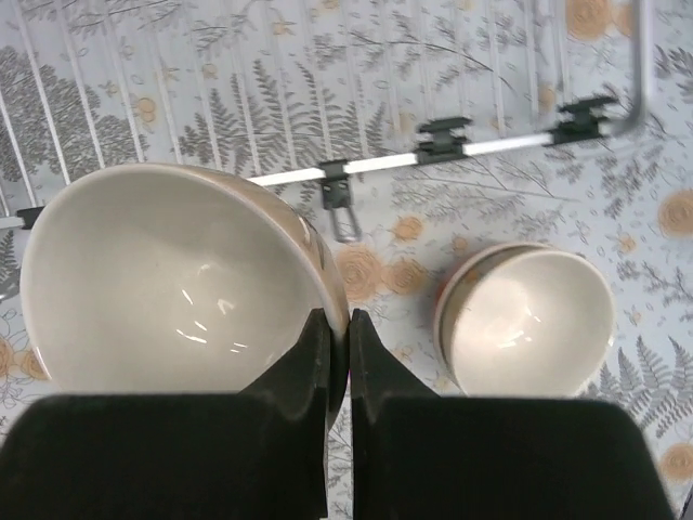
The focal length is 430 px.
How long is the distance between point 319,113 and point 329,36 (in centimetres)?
5.4

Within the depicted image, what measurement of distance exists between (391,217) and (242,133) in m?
0.127

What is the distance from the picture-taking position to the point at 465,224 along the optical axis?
338mm

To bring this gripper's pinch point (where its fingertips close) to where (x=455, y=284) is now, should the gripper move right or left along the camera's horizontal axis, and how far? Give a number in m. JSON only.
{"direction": "right", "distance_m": 0.072}

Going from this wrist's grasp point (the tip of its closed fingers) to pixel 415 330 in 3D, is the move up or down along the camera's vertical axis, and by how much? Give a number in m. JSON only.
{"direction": "down", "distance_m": 0.035}

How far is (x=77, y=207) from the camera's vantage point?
14.9cm

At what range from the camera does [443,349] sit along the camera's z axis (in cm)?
28.0

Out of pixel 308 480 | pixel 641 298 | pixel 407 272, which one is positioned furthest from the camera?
pixel 641 298

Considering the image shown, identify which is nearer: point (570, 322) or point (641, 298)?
point (570, 322)

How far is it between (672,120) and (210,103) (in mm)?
361

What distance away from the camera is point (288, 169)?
31.7 cm

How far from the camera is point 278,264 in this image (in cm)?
18.2

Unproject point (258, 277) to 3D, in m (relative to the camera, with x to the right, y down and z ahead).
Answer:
(-0.039, 0.006, 0.189)

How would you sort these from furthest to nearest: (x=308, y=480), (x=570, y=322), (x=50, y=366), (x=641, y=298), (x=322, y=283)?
(x=641, y=298), (x=570, y=322), (x=50, y=366), (x=322, y=283), (x=308, y=480)

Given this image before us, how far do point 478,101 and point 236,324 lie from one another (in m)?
0.248

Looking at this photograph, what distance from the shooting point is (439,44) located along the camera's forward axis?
0.311 m

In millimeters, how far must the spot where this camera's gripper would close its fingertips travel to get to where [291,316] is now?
45

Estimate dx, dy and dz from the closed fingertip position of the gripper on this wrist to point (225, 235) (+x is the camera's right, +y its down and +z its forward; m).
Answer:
(-0.050, -0.031, 0.030)

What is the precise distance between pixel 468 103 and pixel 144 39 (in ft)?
0.776

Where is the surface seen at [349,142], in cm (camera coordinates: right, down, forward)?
(0.2, -9.1, 31.8)

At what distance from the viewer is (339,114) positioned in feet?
1.028

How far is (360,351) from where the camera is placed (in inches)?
3.97

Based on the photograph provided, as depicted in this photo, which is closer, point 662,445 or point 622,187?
point 622,187

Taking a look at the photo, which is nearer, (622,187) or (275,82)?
(275,82)

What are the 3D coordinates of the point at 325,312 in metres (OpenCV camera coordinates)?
(-0.007, 0.015, 0.134)

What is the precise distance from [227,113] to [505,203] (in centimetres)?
22.2

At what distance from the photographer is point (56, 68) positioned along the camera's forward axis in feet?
0.953
